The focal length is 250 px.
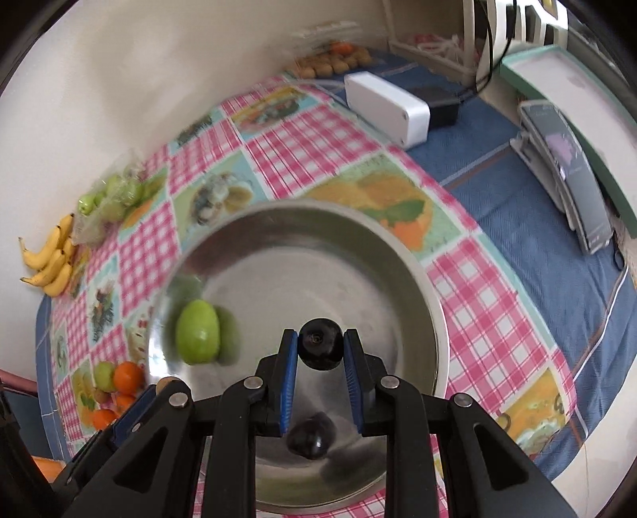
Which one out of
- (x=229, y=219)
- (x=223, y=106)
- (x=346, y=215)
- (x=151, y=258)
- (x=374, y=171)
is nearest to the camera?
(x=346, y=215)

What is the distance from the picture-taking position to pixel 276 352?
0.583 ft

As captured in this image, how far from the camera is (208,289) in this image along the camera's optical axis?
0.21 meters

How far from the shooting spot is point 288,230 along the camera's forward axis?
0.634ft

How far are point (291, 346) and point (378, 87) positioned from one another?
0.25 metres

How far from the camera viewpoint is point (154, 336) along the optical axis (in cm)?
17.6

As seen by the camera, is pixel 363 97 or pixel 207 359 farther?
pixel 363 97

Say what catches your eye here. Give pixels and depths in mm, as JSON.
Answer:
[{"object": "dark round fruit", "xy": [320, 349], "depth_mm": 115}]

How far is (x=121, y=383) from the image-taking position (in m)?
0.17

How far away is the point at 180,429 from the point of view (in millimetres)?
52

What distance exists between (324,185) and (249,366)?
173 mm

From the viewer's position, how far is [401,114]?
18.1cm

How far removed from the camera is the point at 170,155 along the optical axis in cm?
33.4

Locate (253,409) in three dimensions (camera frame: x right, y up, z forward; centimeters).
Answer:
(-2.0, -4.3, 6.7)

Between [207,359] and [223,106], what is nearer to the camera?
[207,359]

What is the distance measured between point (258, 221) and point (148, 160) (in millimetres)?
382

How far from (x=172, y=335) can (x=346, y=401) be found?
0.16 m

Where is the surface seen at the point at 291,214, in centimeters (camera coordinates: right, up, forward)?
(-2.0, 4.6, 18.4)
